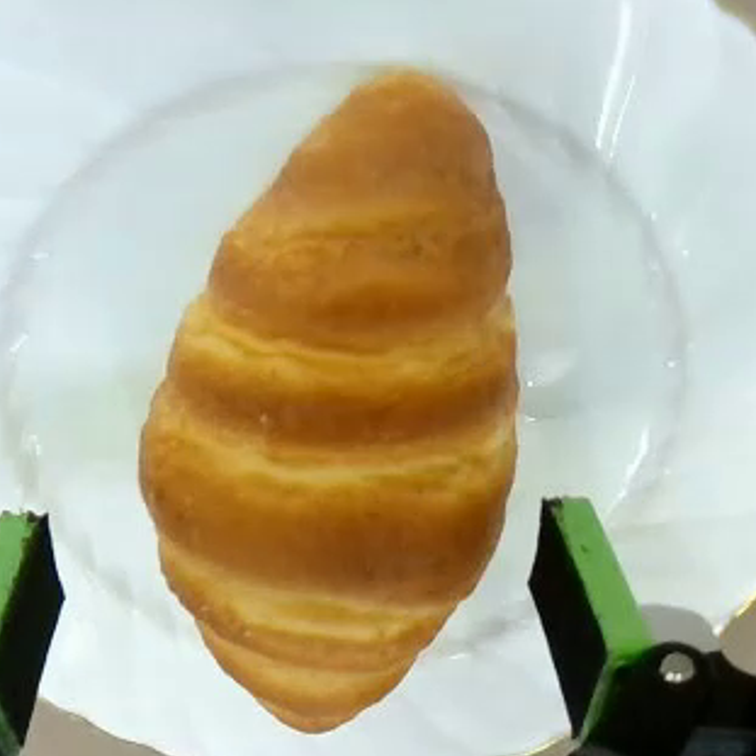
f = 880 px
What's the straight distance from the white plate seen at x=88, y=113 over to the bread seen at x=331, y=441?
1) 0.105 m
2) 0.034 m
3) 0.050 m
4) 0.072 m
4) 0.072 m

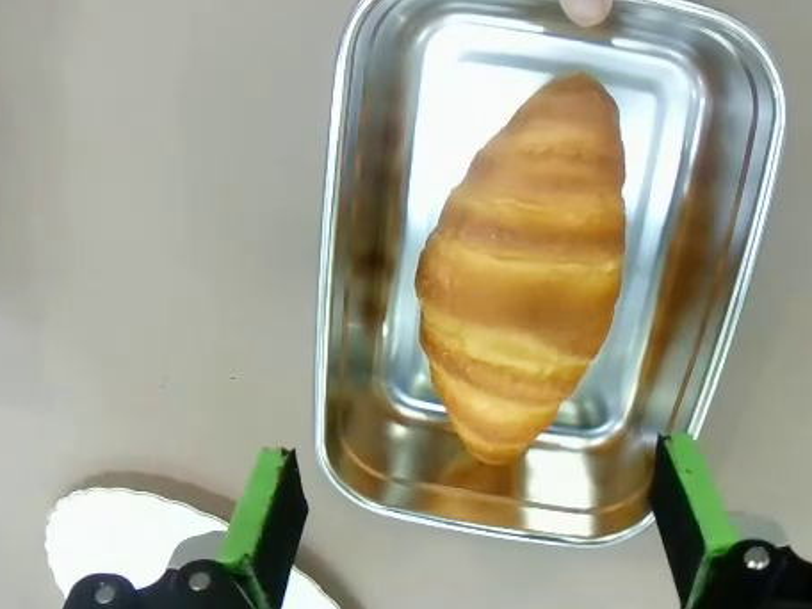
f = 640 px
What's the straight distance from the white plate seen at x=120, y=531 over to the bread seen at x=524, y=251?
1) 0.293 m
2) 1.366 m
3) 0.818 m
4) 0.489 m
1) 0.293 m

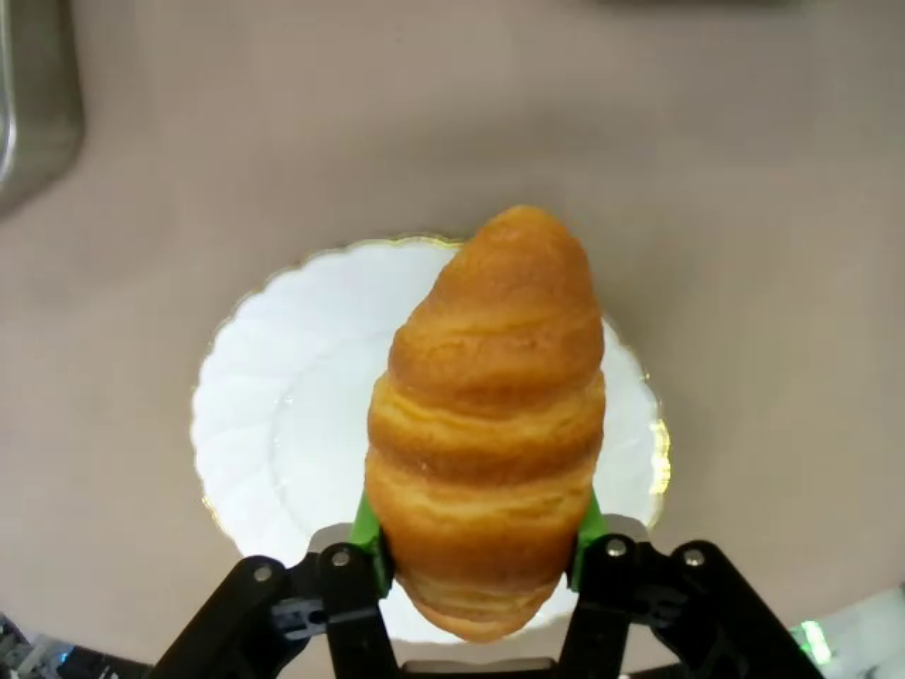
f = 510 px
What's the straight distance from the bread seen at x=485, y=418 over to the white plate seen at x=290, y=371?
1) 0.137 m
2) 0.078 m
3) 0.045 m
1) 0.137 m

